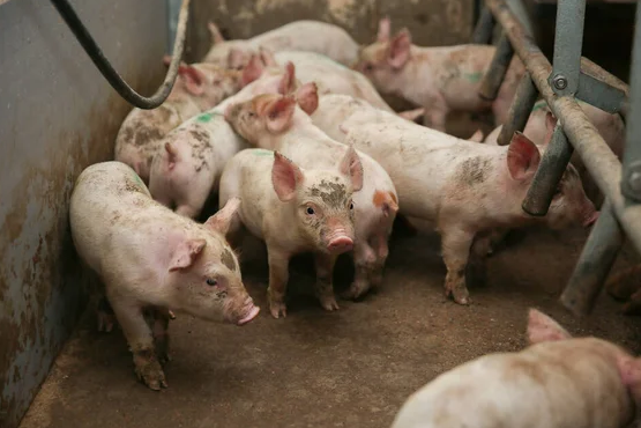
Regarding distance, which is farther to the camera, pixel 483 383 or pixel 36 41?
pixel 36 41

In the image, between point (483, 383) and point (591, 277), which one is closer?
point (483, 383)

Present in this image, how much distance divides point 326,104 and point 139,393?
2188 mm

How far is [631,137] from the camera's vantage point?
2.36 m

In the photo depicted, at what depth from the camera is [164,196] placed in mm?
4410

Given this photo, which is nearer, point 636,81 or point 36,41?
point 636,81

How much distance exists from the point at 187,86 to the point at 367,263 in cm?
183

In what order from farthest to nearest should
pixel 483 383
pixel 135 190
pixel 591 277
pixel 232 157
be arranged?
pixel 232 157 → pixel 135 190 → pixel 591 277 → pixel 483 383

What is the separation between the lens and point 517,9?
553 centimetres

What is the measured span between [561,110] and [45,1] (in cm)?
211

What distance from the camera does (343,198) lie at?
3652 millimetres

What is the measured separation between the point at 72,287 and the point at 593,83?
2388 mm

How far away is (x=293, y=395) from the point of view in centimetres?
346

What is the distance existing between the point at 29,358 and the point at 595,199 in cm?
301

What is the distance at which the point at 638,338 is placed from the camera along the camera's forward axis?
3.86m

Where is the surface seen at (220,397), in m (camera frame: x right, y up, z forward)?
(-0.40, -0.72, 3.43)

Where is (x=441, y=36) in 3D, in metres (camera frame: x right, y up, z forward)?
(0.94, 1.37, 6.73)

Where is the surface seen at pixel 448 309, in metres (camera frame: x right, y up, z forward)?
(0.61, -0.46, 4.16)

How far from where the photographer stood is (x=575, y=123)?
3.04 meters

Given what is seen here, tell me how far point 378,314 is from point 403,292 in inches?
10.9

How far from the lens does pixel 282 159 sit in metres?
3.68

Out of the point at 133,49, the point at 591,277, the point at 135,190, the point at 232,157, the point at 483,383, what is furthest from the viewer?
the point at 133,49

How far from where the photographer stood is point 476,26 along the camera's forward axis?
654 cm
